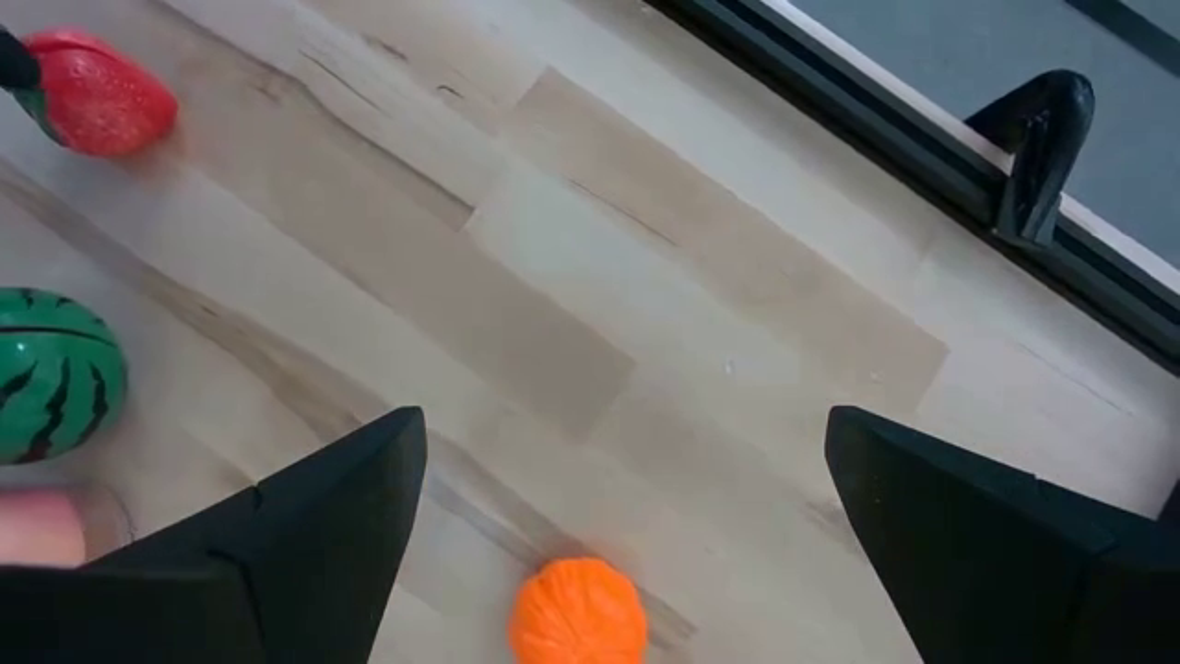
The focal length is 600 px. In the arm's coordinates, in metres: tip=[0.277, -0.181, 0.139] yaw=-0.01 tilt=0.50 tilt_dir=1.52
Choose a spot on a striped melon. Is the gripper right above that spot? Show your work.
Striped melon: at (54, 375)
Spot straight below the gripper: (605, 422)
Error right in the picture ≈ -0.191 m
Error up in the picture ≈ 0.015 m
Picture right, in the arm's axes = (cos(yaw), sin(yaw)) = (cos(-0.01), sin(-0.01)) = (1.000, -0.010)
Picture up, in the arm's axes = (-sin(yaw), cos(yaw)) = (0.010, 1.000)
Move = error right × picture right + error up × picture up = -0.191 × (1.000, -0.010) + 0.015 × (0.010, 1.000) = (-0.191, 0.017) m
Goal = tip + move = (0.277, -0.181) + (-0.191, 0.017) = (0.086, -0.164) m
Length of the move = √((-0.191)² + 0.017²) = 0.192 m
Lined up (within 0.02 m)? 0.192 ≥ 0.02, so no
